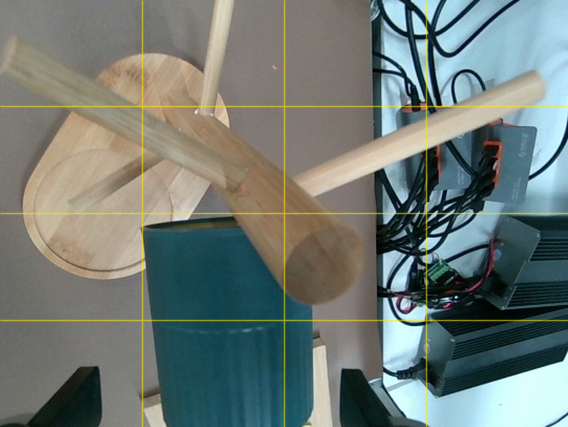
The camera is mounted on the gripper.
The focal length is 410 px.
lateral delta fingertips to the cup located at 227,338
0.3 centimetres right
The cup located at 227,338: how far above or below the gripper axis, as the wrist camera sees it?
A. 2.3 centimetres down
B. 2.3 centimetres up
B. 2.3 centimetres up
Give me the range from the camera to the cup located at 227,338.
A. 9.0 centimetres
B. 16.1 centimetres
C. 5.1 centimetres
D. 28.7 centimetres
B. 16.1 centimetres
